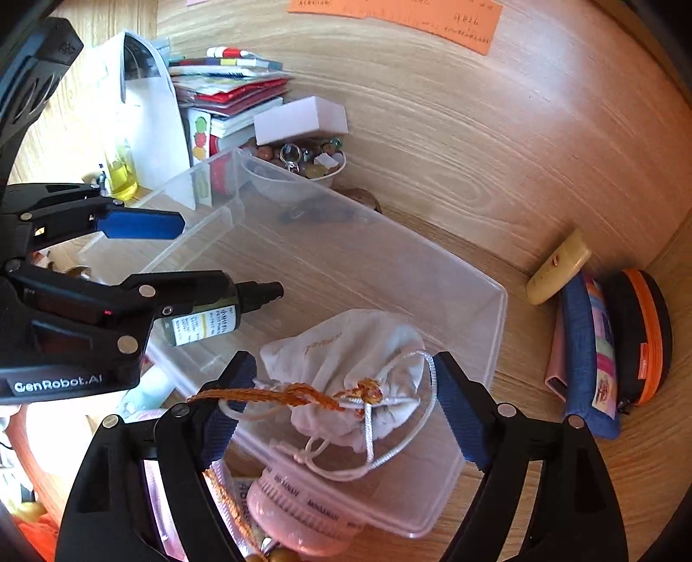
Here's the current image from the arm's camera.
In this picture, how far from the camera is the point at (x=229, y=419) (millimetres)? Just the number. 81
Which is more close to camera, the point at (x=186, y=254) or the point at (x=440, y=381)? point at (x=440, y=381)
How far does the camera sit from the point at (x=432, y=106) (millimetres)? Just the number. 208
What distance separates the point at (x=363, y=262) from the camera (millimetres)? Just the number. 220
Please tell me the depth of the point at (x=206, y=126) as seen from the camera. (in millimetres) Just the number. 198
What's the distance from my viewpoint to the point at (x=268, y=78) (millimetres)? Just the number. 193
